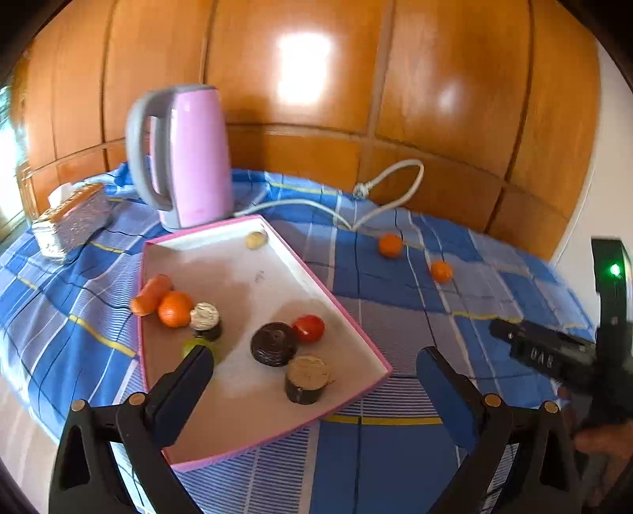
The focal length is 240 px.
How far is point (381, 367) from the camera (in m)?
0.186
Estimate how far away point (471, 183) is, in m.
0.475
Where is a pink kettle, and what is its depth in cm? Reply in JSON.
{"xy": [185, 157], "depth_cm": 28.5}
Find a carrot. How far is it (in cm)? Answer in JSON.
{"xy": [150, 295], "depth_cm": 19.9}
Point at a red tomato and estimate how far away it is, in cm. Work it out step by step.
Pixel: (309, 328)
Edge pixels: (296, 335), (323, 321)
Apparent size = sqrt((323 - 296)^2 + (335 - 321)^2) = 30 px
Real size: about 2.9 cm
Distance = focal length * real size / apparent size = 240 * 2.9 / 30 = 23.2 cm
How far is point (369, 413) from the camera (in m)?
0.179
